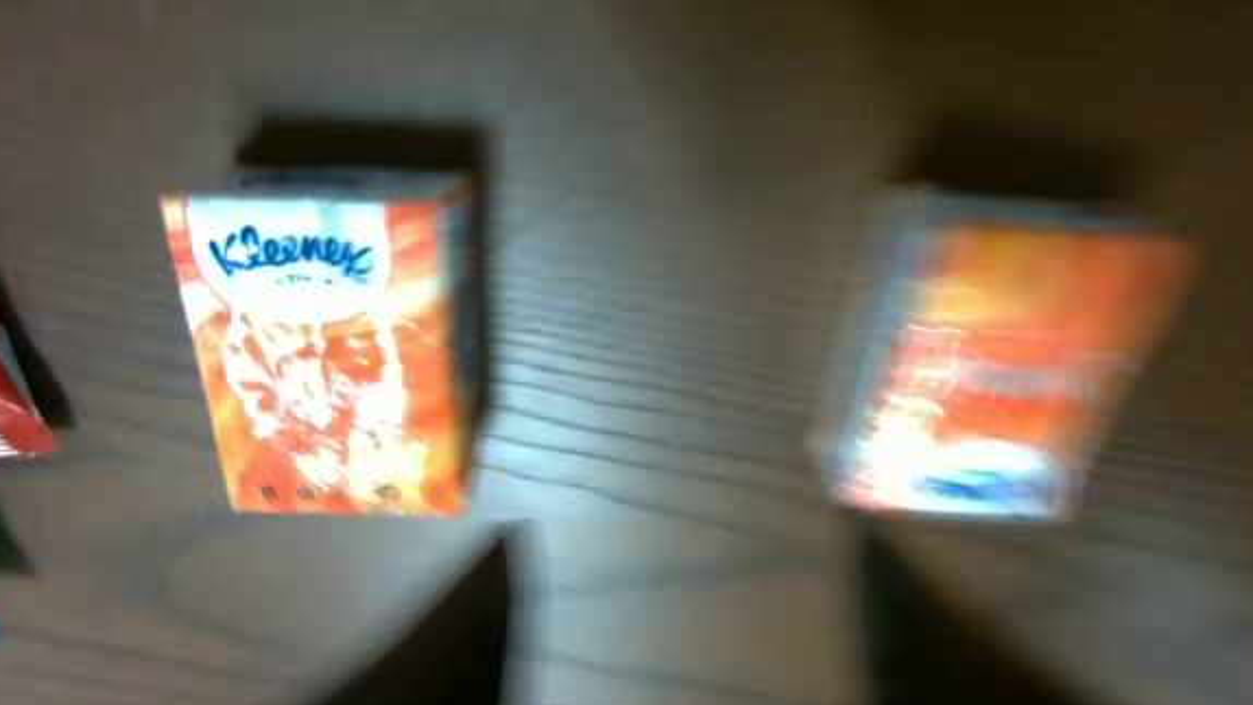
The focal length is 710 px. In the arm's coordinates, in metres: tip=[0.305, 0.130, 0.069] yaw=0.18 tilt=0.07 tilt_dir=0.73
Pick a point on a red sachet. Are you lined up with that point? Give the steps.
Red sachet: at (18, 437)
Where the gripper would land: (655, 336)
Error right in the image ≈ -0.150 m
Error up in the image ≈ -0.020 m
Image right, in the arm's axes = (cos(yaw), sin(yaw)) = (cos(0.18), sin(0.18)) = (0.984, 0.179)
Image up, in the arm's axes = (-sin(yaw), cos(yaw)) = (-0.179, 0.984)
Move = error right × image right + error up × image up = -0.150 × (0.984, 0.179) + (-0.020) × (-0.179, 0.984) = (-0.144, -0.047) m
Target = tip + move = (0.305, 0.130) + (-0.144, -0.047) = (0.161, 0.083) m
Length of the move = √((-0.144)² + (-0.047)²) = 0.151 m
Lined up (within 0.02 m)? 0.151 ≥ 0.02, so no
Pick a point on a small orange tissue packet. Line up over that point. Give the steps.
Small orange tissue packet: at (319, 254)
Where the gripper would land: (655, 336)
Error right in the image ≈ -0.062 m
Error up in the image ≈ 0.030 m
Image right, in the arm's axes = (cos(yaw), sin(yaw)) = (cos(0.18), sin(0.18)) = (0.984, 0.179)
Image up, in the arm's axes = (-sin(yaw), cos(yaw)) = (-0.179, 0.984)
Move = error right × image right + error up × image up = -0.062 × (0.984, 0.179) + 0.030 × (-0.179, 0.984) = (-0.066, 0.018) m
Target = tip + move = (0.305, 0.130) + (-0.066, 0.018) = (0.239, 0.148) m
Length of the move = √((-0.066)² + 0.018²) = 0.068 m
Lined up before moving (within 0.02 m)? 0.068 ≥ 0.02, so no
